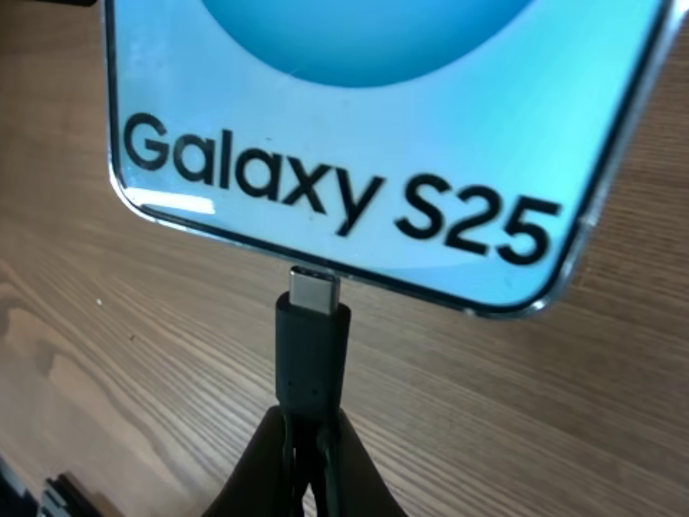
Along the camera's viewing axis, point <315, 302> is 78mm out.
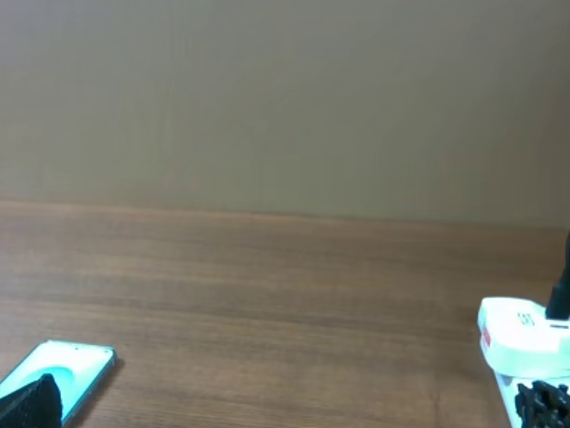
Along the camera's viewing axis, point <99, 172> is 663mm out.
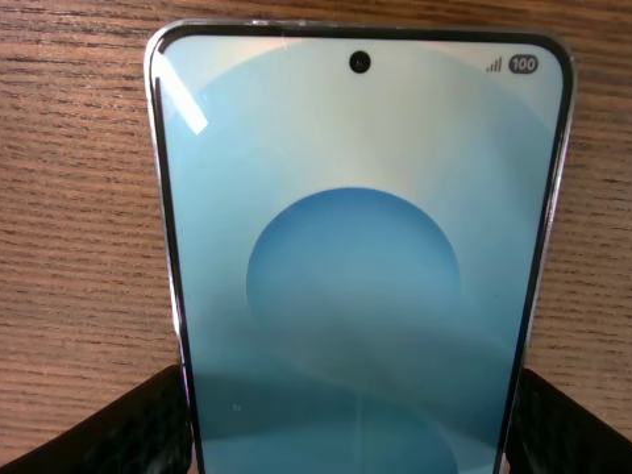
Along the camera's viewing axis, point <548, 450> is 71mm out.
